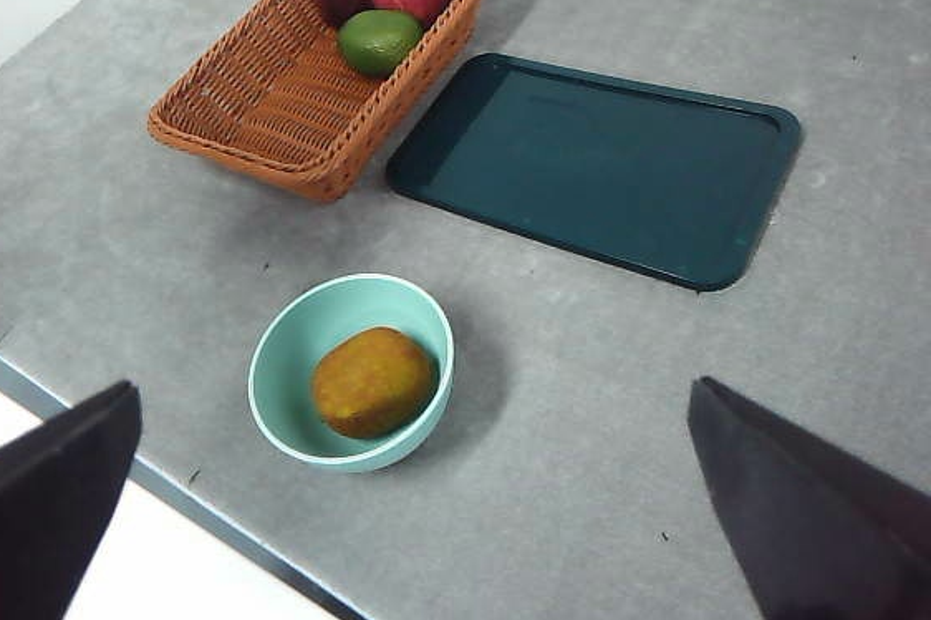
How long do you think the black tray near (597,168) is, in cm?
~27.0 cm.

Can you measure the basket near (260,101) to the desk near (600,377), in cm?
~38.8 cm.

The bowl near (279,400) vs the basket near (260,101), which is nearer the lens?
The bowl.

